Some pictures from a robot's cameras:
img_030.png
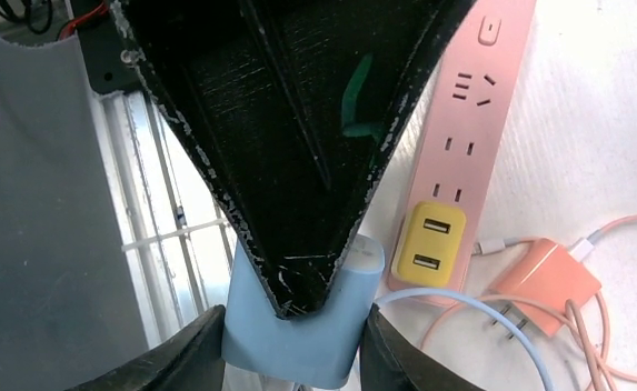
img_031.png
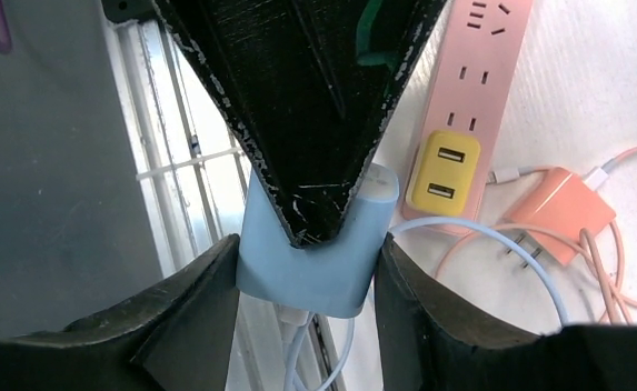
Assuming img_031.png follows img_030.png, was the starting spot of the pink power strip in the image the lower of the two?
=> yes
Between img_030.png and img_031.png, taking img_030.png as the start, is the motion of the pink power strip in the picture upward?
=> yes
